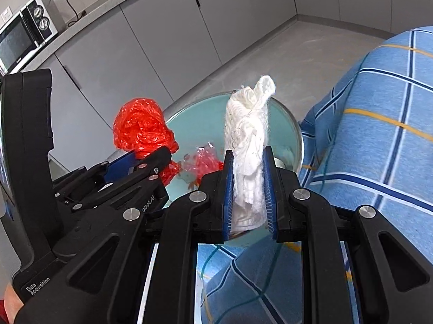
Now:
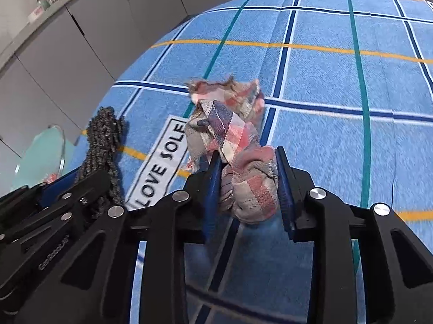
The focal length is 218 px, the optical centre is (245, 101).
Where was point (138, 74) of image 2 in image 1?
[399, 69]
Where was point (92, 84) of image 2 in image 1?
[197, 58]
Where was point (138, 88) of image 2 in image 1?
[408, 83]
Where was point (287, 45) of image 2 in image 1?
out of view
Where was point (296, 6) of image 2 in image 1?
out of view
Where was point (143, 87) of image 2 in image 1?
[411, 82]
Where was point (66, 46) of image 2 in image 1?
[179, 12]
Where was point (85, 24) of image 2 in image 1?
out of view
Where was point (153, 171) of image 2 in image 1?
out of view
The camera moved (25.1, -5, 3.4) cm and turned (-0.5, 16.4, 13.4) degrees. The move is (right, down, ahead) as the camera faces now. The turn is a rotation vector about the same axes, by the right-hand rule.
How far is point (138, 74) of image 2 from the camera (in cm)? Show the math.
In image 1: (399, 69)
Lens distortion: too large to triangulate
Depth by eye ≈ 25.2 cm
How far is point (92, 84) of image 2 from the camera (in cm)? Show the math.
In image 1: (197, 58)
Lens distortion: too large to triangulate
Depth by eye ≈ 108.5 cm
